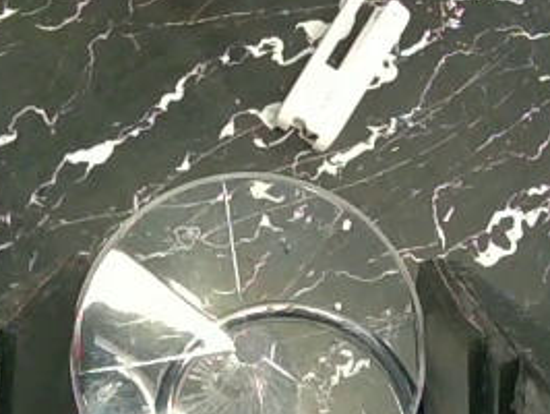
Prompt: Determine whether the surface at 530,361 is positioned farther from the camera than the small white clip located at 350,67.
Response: Nope

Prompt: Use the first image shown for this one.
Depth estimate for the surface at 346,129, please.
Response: 0.499 meters

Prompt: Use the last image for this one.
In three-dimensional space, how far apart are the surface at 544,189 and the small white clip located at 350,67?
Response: 0.148 meters

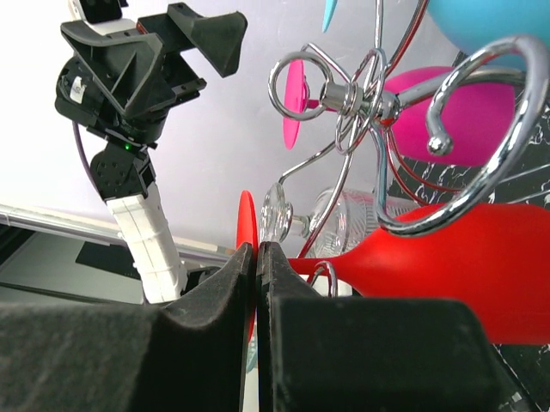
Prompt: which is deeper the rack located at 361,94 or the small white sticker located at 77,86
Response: The small white sticker

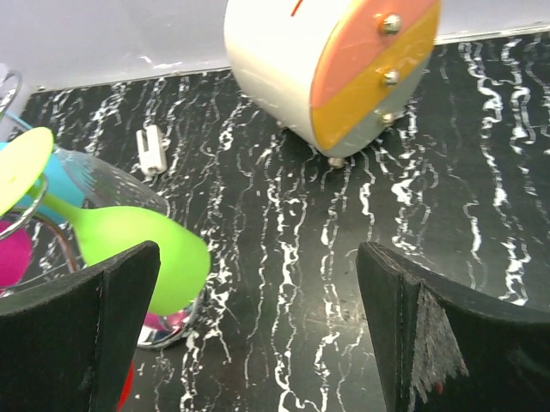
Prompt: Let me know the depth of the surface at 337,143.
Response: 0.447 meters

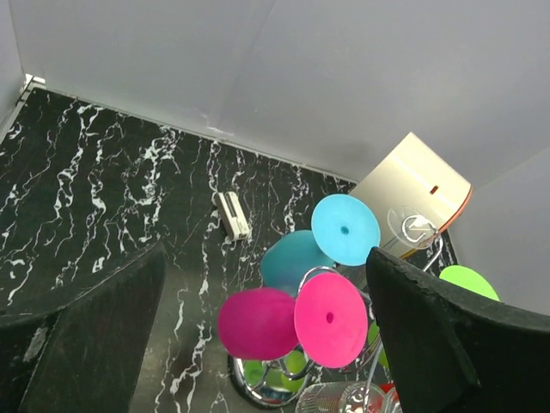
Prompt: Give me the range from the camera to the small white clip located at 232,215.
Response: 0.670 meters

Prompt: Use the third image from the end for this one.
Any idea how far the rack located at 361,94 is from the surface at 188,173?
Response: 0.666 meters

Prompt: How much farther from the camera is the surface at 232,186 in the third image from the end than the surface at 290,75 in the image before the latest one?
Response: 0.441 meters

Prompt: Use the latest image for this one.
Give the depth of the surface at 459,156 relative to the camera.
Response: 0.896 meters

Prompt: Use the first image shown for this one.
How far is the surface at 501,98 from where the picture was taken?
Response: 0.514 meters

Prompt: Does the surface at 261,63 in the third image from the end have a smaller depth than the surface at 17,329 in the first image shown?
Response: Nope

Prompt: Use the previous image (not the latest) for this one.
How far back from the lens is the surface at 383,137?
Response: 0.535 meters

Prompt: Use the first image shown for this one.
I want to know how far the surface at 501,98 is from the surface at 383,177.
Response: 0.095 meters

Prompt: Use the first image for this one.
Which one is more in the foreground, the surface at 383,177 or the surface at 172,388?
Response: The surface at 172,388

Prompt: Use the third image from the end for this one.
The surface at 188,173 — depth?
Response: 0.791 meters

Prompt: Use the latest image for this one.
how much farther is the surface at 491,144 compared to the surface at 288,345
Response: 0.530 meters

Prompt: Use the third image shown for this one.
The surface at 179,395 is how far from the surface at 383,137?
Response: 0.479 meters

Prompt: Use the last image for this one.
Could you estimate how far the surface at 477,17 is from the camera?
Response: 0.603 meters

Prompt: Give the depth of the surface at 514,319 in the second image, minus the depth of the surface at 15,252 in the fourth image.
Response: -0.347 meters

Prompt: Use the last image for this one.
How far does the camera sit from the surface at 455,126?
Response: 0.813 meters

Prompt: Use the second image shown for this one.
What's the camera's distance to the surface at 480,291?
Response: 0.153 meters

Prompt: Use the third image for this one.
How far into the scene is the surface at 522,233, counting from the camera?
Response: 0.426 meters

